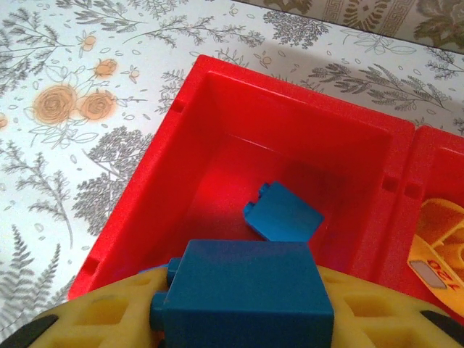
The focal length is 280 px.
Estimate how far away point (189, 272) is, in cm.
7.6
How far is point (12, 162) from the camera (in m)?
0.240
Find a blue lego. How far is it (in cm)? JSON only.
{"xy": [241, 293], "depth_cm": 7.0}
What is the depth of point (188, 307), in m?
0.065
